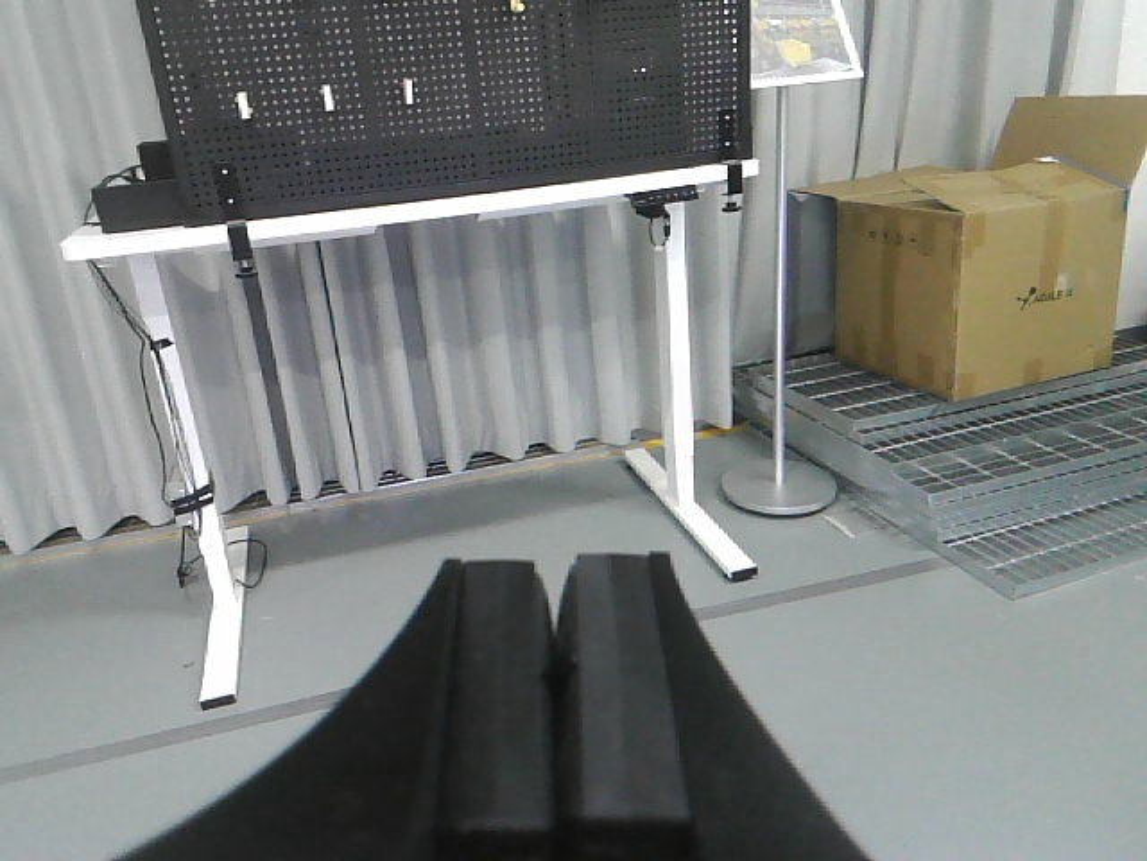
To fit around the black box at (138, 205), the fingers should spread 7 cm.
